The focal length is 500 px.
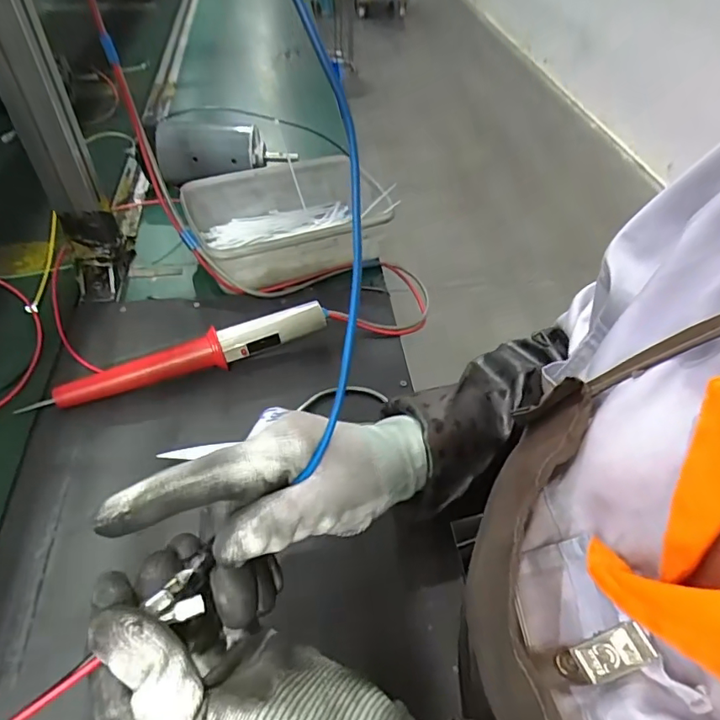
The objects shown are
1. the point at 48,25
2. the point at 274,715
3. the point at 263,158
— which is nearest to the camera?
the point at 274,715

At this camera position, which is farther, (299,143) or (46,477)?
(299,143)

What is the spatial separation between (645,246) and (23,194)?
697 mm

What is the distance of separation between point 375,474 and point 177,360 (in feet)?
0.913

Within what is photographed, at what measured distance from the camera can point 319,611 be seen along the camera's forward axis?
355 millimetres

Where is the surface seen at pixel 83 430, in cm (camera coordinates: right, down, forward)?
(-23.8, 6.0, 43.4)

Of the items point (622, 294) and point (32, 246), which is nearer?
point (622, 294)

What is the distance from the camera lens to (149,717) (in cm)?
18.8

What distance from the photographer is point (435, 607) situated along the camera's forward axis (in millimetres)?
360

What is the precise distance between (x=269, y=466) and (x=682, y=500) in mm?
165

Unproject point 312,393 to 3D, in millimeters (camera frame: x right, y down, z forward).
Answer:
(-46, 32, 488)

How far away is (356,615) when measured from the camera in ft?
1.167

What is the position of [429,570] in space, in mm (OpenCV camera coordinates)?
(51, 156, 373)

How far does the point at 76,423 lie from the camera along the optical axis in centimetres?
43.8

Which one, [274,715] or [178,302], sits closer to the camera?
[274,715]

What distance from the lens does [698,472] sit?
0.168m

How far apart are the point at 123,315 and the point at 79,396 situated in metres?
0.128

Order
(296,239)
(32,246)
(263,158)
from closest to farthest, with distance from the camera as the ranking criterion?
(296,239)
(32,246)
(263,158)

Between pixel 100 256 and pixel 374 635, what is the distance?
0.462 m

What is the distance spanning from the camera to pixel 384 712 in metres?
0.200

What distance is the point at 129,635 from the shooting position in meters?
0.201

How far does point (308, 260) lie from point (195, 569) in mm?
401

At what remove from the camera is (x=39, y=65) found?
0.418 meters
